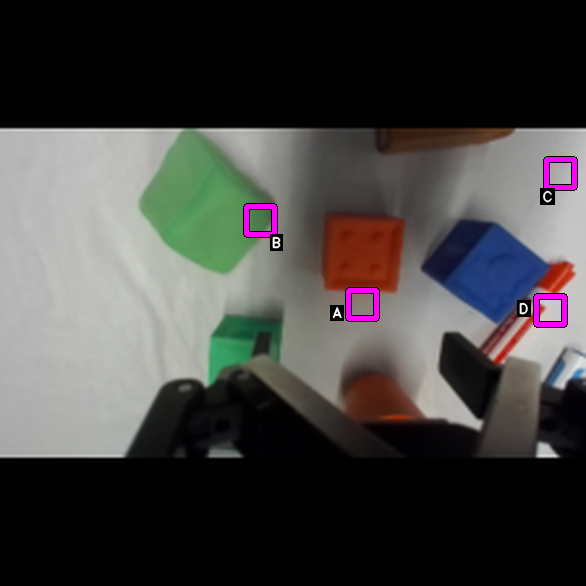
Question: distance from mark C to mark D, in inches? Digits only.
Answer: 4.8

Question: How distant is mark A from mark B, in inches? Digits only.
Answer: 4.8

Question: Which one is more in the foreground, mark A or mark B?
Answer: mark B

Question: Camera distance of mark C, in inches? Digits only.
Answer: 10.5

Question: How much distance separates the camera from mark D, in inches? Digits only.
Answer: 11.7

